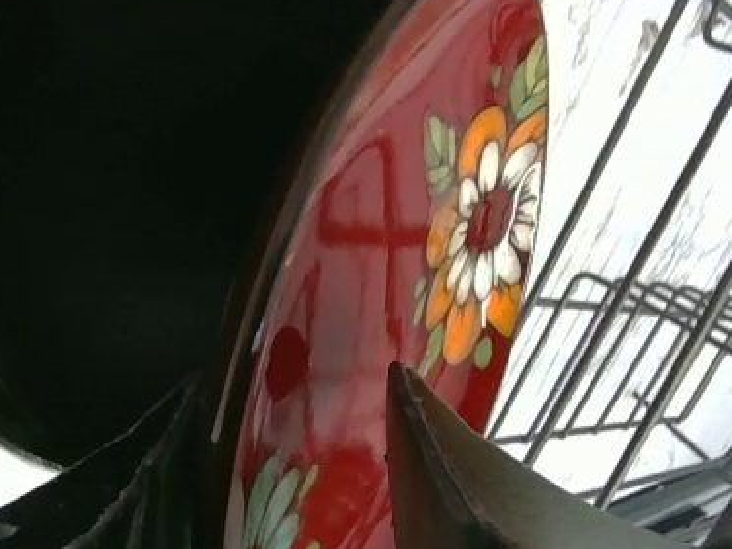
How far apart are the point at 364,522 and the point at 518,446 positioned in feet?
0.68

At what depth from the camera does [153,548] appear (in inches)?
3.24

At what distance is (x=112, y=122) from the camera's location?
15.0 centimetres

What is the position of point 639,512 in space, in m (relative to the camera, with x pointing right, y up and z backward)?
(0.192, -0.168, -0.548)

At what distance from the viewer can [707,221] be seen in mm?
380

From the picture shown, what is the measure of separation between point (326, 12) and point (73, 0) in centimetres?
5.6

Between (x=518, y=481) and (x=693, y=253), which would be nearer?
(x=518, y=481)

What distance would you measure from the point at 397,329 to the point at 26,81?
0.290 feet

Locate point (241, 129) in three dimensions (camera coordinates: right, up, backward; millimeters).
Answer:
(-28, 32, -170)

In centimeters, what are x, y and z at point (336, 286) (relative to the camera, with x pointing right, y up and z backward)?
(-0.5, -0.2, -13.7)

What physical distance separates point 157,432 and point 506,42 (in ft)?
0.37

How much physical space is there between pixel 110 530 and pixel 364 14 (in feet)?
0.44

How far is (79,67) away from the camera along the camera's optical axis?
0.14 metres

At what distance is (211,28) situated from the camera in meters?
0.15

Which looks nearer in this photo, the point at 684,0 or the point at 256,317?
the point at 256,317

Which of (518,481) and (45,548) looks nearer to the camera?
(45,548)

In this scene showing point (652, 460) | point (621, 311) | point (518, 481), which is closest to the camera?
point (518, 481)

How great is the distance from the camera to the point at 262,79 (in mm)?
167

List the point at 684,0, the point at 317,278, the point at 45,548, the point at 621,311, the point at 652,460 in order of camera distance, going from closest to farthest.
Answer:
the point at 45,548
the point at 317,278
the point at 684,0
the point at 621,311
the point at 652,460

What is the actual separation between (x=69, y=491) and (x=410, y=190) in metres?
0.09

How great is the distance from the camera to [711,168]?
1.164 ft

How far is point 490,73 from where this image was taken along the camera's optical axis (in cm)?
16.6

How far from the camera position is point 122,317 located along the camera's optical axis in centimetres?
16.8
